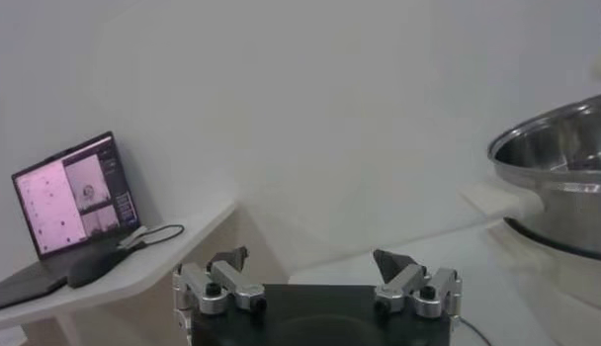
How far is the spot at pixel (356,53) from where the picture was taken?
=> I'd say 64.8 centimetres.
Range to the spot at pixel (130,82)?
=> About 75.9 centimetres from the camera.
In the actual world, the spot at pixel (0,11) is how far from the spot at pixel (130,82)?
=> Just about 38.2 centimetres.
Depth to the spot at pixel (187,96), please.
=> The camera is 73.8 centimetres from the spot at pixel (187,96).
